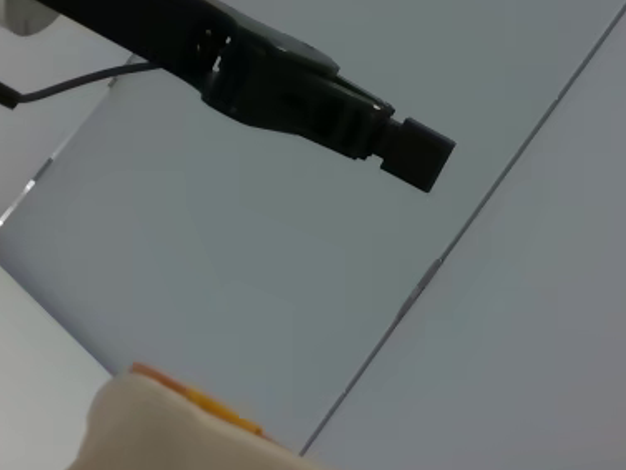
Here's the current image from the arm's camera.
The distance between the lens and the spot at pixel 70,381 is 667 millimetres.
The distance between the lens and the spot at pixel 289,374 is 711 millimetres.
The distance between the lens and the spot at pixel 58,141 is 942 millimetres.
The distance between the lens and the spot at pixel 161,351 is 775 millimetres.
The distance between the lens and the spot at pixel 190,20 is 294 millimetres.
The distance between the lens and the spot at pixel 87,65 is 926 millimetres.
